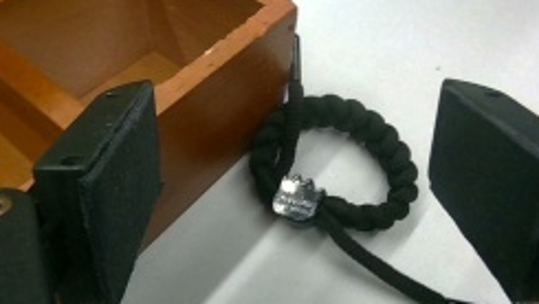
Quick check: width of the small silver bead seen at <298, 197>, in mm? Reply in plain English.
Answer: In reality, the small silver bead seen at <298, 197> is 12mm wide.
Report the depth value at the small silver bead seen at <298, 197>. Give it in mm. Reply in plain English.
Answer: The small silver bead seen at <298, 197> has a depth from the camera of 139mm.
